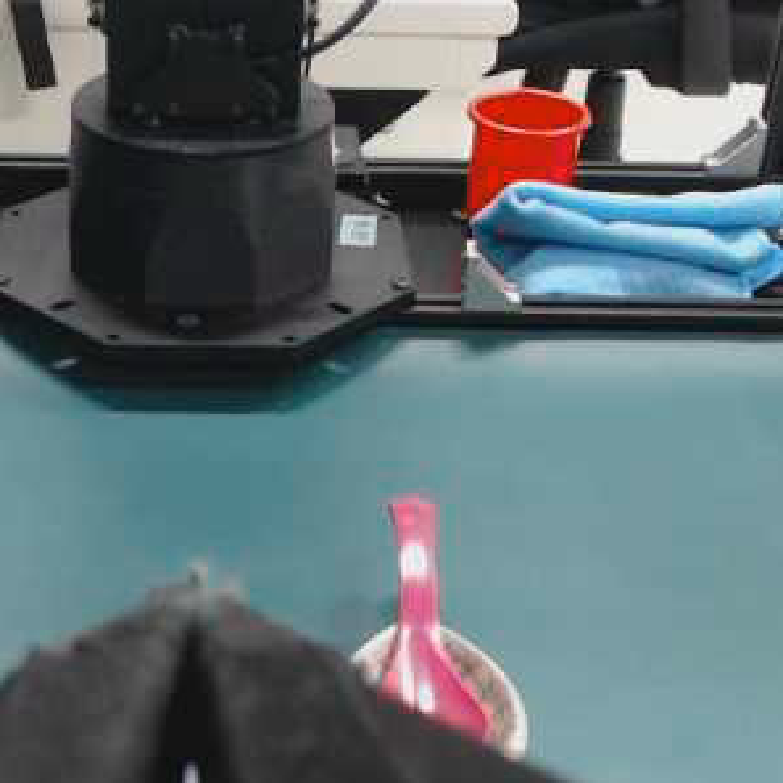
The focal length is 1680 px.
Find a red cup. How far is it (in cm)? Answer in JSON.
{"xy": [528, 141], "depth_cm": 66.2}
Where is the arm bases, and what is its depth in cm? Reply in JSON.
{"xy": [201, 177], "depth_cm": 55.7}
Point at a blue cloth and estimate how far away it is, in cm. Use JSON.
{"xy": [634, 243], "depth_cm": 63.7}
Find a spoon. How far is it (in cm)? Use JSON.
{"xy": [423, 628], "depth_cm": 45.0}
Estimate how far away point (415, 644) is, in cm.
44.4
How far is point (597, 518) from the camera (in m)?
0.527
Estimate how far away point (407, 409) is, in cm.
58.9
